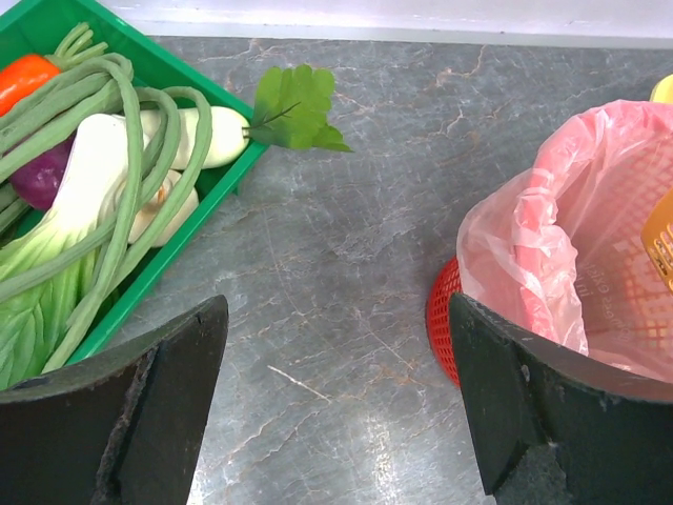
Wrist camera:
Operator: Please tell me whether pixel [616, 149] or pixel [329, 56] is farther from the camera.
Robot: Pixel [329, 56].
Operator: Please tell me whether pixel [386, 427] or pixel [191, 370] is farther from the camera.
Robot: Pixel [386, 427].
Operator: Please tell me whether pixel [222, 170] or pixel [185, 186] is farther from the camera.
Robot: Pixel [222, 170].
